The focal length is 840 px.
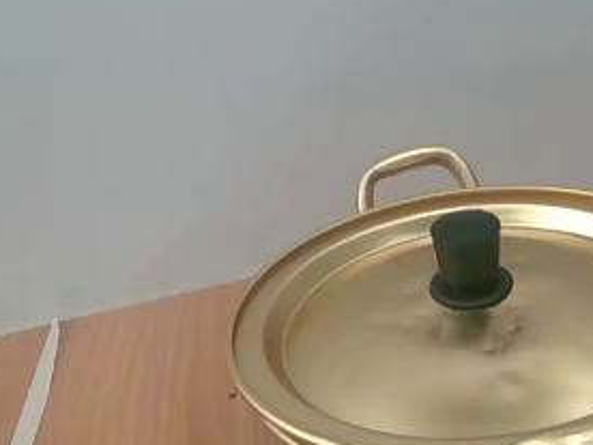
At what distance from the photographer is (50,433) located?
403 millimetres

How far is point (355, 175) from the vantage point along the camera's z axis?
19.02 inches

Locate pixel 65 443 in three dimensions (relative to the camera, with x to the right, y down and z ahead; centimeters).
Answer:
(-10.9, 10.5, 39.2)

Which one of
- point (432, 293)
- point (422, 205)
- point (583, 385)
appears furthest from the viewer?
point (422, 205)

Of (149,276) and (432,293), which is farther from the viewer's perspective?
(149,276)

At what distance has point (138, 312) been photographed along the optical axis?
49.6cm

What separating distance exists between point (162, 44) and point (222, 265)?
131mm

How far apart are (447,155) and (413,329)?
11.8 centimetres

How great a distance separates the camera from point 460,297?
0.892ft

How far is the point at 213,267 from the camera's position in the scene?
0.502 metres

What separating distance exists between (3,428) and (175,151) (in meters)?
0.172

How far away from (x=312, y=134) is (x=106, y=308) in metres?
0.164

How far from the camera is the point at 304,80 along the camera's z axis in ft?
1.505

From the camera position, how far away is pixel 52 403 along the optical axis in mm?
427

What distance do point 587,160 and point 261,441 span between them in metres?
0.262

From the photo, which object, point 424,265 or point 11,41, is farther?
point 11,41

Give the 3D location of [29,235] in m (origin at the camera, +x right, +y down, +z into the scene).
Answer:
(-0.152, 0.008, 0.488)

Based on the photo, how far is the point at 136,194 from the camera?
0.481 metres

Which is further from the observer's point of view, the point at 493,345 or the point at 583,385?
the point at 493,345

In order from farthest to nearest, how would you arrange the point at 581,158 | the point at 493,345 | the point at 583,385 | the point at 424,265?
the point at 581,158, the point at 424,265, the point at 493,345, the point at 583,385

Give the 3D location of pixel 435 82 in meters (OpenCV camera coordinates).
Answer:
(0.076, -0.075, 0.463)

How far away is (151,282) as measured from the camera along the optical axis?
0.504m
